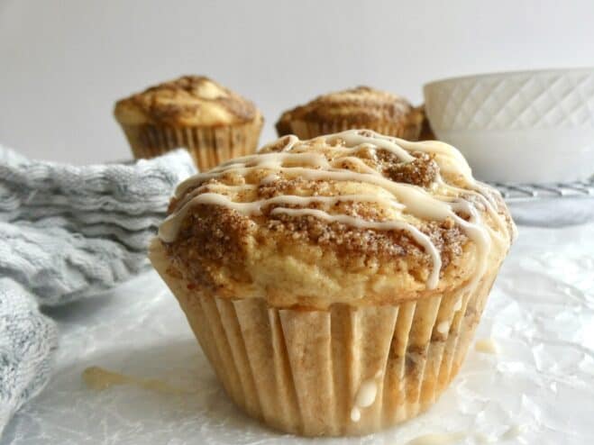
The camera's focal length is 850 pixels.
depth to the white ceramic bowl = 35.8 cm
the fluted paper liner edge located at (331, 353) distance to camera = 21.1 cm
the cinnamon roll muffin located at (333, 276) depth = 19.7 cm
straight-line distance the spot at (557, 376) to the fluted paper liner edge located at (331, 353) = 6.7 cm
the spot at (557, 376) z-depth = 23.5 cm
